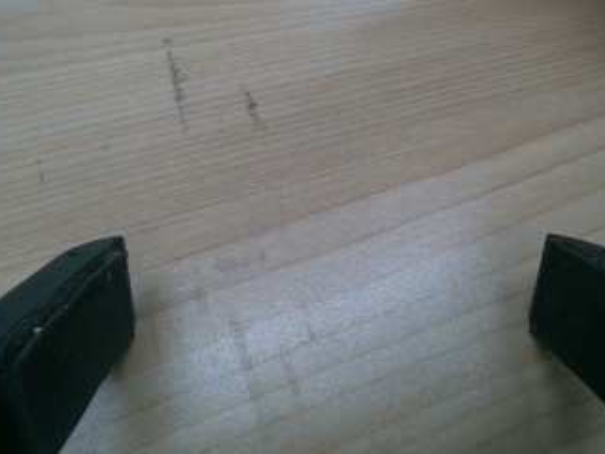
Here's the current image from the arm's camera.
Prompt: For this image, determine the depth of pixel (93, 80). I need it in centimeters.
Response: About 13.0 centimeters from the camera.

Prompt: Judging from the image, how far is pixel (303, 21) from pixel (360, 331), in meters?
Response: Roughly 0.108 meters in a straight line.

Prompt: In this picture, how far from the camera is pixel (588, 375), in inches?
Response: It's roughly 3.0 inches from the lens.

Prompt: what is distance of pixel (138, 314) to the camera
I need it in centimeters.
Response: It's about 9.9 centimeters away.

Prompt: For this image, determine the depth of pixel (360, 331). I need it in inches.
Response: About 3.9 inches from the camera.

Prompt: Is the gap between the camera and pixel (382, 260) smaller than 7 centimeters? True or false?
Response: false

